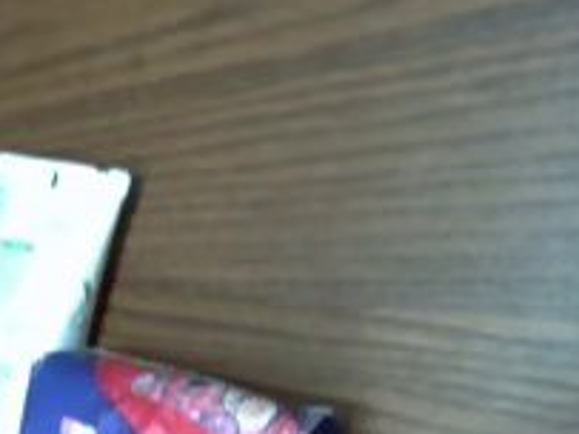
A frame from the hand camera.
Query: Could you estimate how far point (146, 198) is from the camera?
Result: approx. 395 millimetres
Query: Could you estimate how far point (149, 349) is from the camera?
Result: approx. 387 millimetres
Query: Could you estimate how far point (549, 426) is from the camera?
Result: approx. 321 millimetres
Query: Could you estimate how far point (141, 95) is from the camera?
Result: approx. 401 millimetres
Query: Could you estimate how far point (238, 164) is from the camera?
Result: approx. 380 millimetres
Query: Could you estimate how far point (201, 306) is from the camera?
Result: approx. 379 millimetres
